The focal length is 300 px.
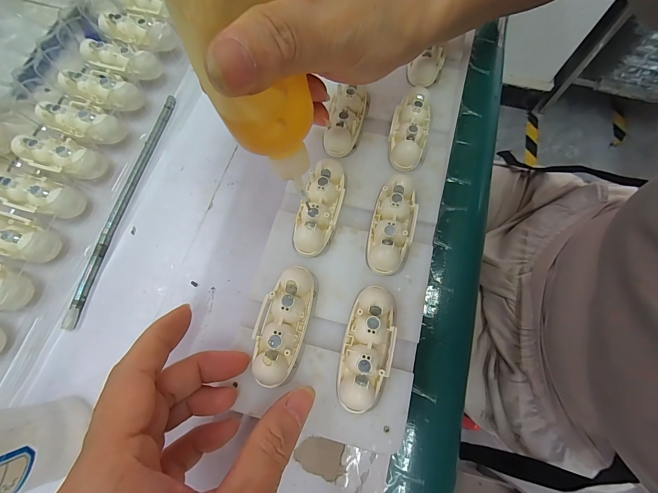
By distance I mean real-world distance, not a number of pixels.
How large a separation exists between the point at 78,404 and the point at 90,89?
0.716ft

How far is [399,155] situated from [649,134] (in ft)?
5.434

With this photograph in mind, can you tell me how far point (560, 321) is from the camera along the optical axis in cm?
30.8

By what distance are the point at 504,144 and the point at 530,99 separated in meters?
0.187

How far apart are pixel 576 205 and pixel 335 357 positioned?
38.0cm

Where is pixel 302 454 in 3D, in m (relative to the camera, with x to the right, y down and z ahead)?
(-0.014, 0.114, 0.165)

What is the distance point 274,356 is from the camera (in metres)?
0.151

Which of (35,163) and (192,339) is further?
(35,163)

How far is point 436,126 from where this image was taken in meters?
0.218

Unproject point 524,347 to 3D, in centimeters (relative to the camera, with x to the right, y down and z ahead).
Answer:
(20.8, 10.8, 32.6)

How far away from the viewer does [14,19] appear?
26.1cm

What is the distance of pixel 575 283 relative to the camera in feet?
0.992

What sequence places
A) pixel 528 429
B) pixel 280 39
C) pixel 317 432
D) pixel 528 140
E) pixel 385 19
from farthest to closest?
pixel 528 140 > pixel 528 429 > pixel 317 432 > pixel 385 19 > pixel 280 39

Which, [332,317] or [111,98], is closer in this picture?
[332,317]

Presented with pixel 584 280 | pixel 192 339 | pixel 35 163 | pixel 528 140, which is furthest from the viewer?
pixel 528 140

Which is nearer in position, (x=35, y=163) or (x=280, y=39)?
(x=280, y=39)

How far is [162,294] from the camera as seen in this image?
0.195 metres

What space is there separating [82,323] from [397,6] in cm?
24.4

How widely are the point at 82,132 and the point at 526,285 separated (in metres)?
0.435

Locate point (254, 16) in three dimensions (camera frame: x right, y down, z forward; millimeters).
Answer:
(-24, -73, 96)

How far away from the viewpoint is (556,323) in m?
0.312

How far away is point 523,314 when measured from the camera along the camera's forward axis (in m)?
0.334

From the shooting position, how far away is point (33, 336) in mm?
186
